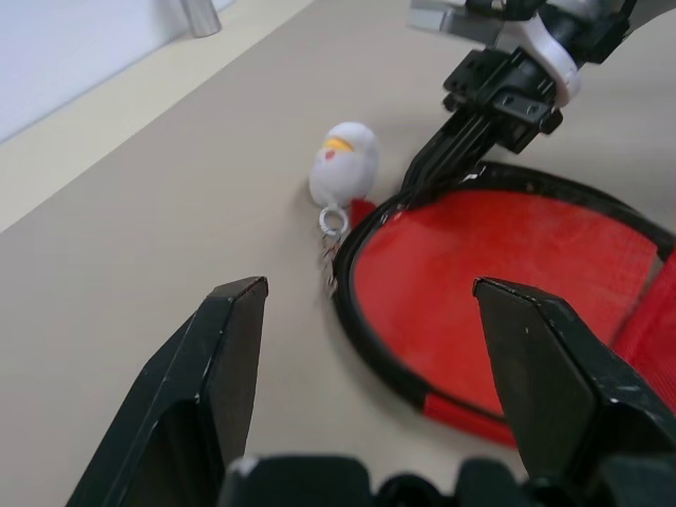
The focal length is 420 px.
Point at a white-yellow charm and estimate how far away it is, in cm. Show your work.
Position in the image: (343, 163)
Edges: (343, 123), (343, 206)
Size in the image = 206 - 123 = 83 px
Actual size ≈ 6.1 cm
Distance = focal length · actual size / size in the image = 420 · 6.1 / 83 = 30.9 cm
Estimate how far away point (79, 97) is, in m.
0.63
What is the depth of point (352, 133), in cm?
29.6
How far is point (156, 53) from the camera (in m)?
0.71
